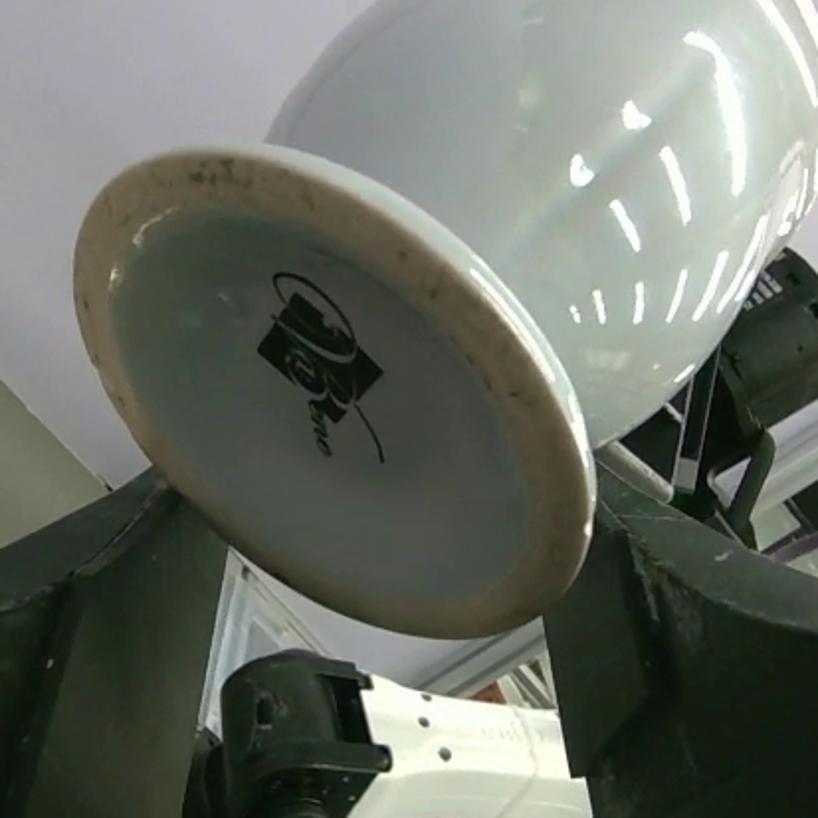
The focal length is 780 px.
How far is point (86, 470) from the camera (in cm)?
62.0
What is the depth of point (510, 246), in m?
0.086
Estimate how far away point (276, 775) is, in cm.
36.2
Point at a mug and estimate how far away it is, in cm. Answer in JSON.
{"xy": [371, 327], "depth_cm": 7.9}
